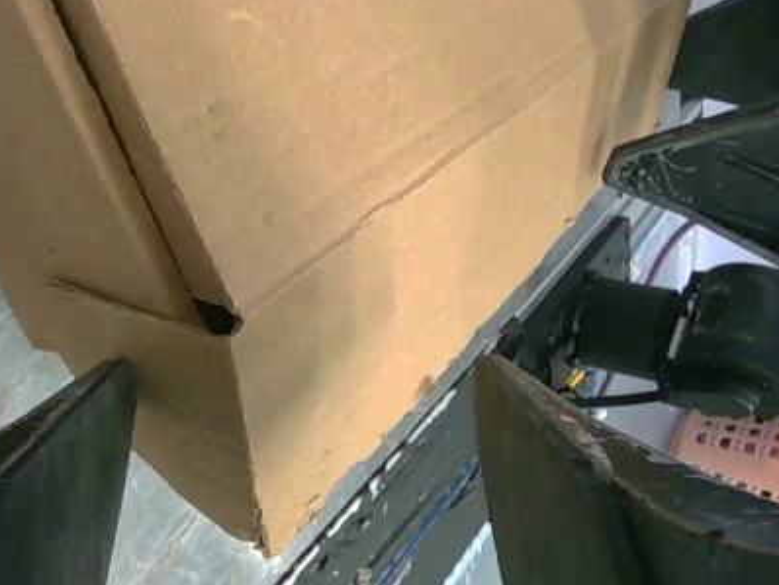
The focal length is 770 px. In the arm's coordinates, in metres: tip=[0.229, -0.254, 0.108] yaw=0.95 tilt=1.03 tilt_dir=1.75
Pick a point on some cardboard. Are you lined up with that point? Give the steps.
Cardboard: pixel (269, 77)
Spot straight below the gripper: (293, 371)
Gap right in the image ≈ -0.009 m
Gap up in the image ≈ 0.055 m
Image right, in the arm's axes = (cos(yaw), sin(yaw)) = (cos(0.95), sin(0.95)) = (0.582, 0.813)
Image up, in the arm's axes = (-sin(yaw), cos(yaw)) = (-0.813, 0.582)
Move = gap right × image right + gap up × image up = -0.009 × (0.582, 0.813) + 0.055 × (-0.813, 0.582) = (-0.050, 0.025) m
Target = tip + move = (0.229, -0.254) + (-0.050, 0.025) = (0.179, -0.229) m
Distance to move = √((-0.050)² + 0.025²) = 0.056 m
Lined up (within 0.02 m)? 0.056 ≥ 0.02, so no
